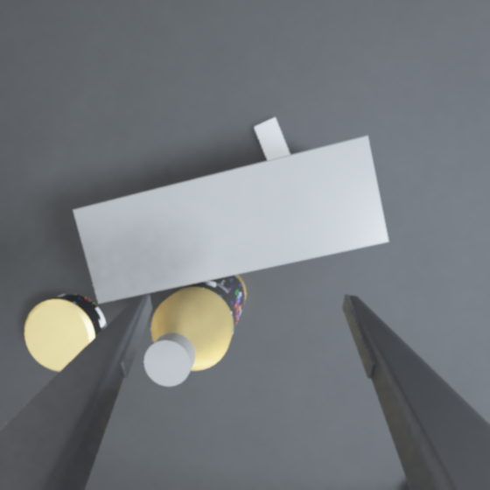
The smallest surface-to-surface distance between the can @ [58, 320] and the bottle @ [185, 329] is 110 mm.
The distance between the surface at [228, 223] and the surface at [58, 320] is 254 mm.
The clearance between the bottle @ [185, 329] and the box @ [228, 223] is 5 mm.
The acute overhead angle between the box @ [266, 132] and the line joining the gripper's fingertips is 67 deg.
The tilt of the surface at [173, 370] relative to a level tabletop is 0 deg.
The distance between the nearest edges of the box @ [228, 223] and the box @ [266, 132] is 4 mm.
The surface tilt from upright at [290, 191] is 90 deg.
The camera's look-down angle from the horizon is 82 deg.
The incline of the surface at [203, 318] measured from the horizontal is 62 deg.
